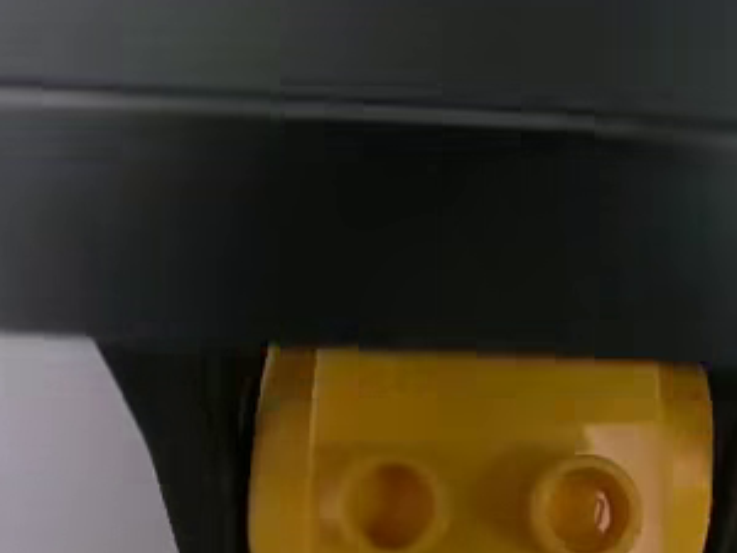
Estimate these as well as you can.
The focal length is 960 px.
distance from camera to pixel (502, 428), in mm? roughly 88 mm
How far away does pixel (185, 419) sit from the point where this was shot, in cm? roughly 11.2 cm
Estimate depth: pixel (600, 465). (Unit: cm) roughly 8.4 cm
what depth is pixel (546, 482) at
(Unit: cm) roughly 8.4 cm
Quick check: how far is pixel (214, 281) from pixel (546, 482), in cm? roughly 4.9 cm
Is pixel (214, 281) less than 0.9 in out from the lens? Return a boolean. false
